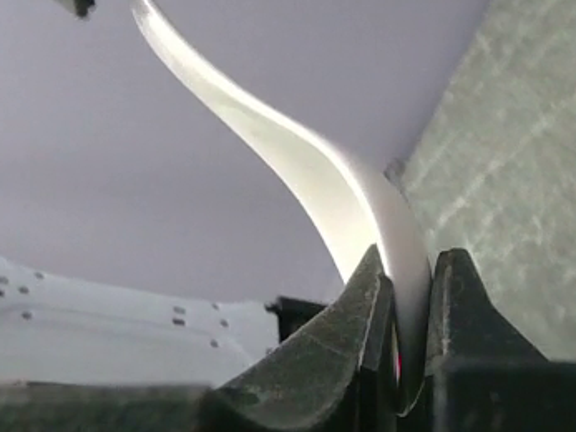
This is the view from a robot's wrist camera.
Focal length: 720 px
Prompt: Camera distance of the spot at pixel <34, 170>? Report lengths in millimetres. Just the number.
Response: 767

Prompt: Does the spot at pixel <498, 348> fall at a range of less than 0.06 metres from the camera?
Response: Nope.

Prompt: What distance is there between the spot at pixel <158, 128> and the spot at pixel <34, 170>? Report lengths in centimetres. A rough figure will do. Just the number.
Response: 12

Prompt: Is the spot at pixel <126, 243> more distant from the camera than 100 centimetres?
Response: Nope.

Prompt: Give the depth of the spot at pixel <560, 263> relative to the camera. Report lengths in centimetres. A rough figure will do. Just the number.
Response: 46

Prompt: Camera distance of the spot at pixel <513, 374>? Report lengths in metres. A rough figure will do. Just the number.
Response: 0.03

